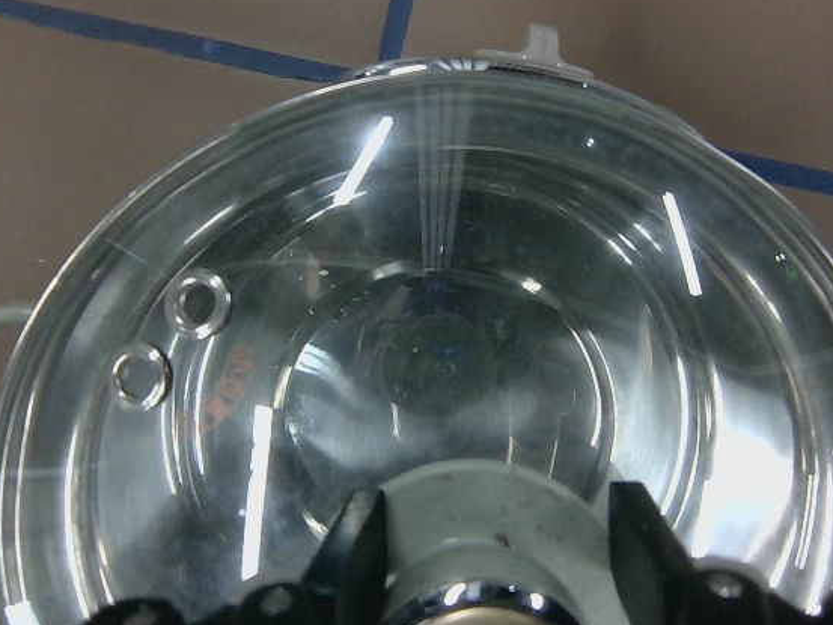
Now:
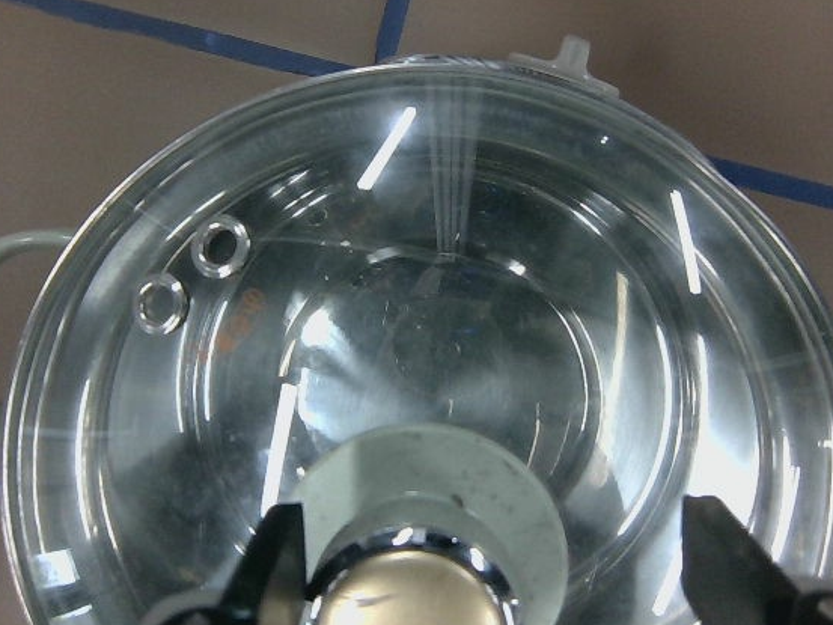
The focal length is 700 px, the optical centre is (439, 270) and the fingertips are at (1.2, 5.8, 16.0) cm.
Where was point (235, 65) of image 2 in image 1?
[236, 73]
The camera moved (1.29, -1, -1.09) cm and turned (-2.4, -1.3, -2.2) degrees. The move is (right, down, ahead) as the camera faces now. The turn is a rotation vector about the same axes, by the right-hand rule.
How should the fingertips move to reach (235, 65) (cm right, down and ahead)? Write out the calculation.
Same point in image 1: (236, 73)
Lens distortion: small
Corrected for the turn = (236, 73) rotated by (2.4, 1.3, 2.2) degrees = (259, 35)
Shift in y = 35 − 65 = -30 px
Pixels from centre = 35 − 270 = -235 px
Depth = (focal length × move down − pixels from centre × move ahead) ÷ shift = (700 × (-1) − (-235) × (-1.09)) ÷ (-30) = (-700 − 256.15) ÷ (-30) = -956.15 ÷ (-30) = 31.9 cm
Right of the camera = (x − centre x) × depth ÷ focal length = (235 − 439) × 31.9 ÷ 700 = -9.3 cm
Down from the camera = (y − centre y) × depth ÷ focal length = (65 − 270) × 31.9 ÷ 700 = -9.3 cm
Offset = (right, down, depth) − fingertips = (-9.3, -9.3, 31.9) − (1.2, 5.8, 16.0) = (-10.5, -15.1, 15.9) cm
Between the fingers? no
